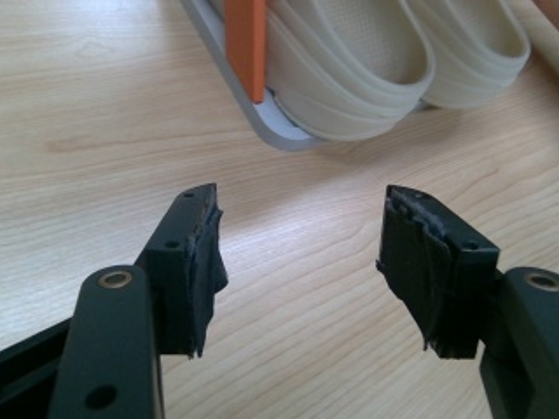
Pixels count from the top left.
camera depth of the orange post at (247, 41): 207 mm.
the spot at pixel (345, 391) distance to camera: 187 mm.
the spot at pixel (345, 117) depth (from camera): 211 mm.
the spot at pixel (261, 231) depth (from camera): 205 mm.
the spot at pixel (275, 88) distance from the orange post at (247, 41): 32 mm.
